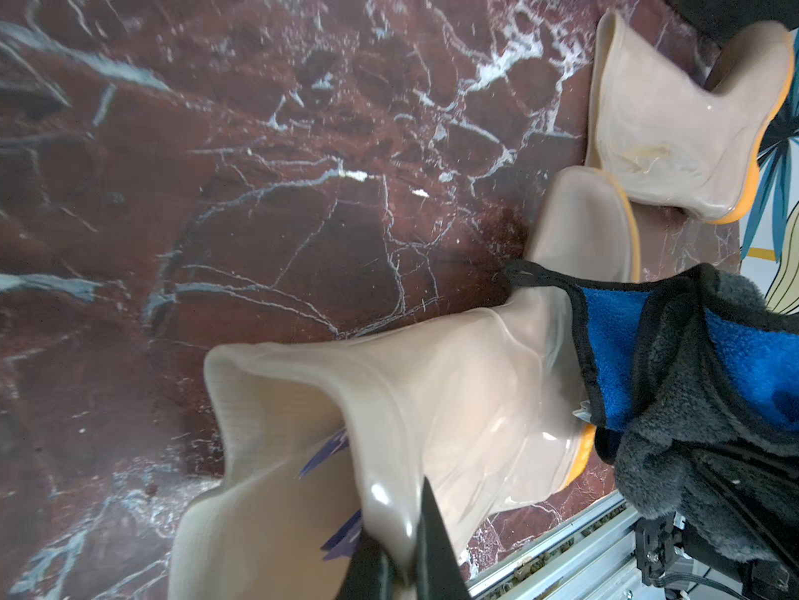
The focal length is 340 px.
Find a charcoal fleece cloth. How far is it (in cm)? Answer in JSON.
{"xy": [703, 369], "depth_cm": 15.2}
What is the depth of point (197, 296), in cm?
18.4
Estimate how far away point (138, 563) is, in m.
0.171
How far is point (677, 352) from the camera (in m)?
0.164
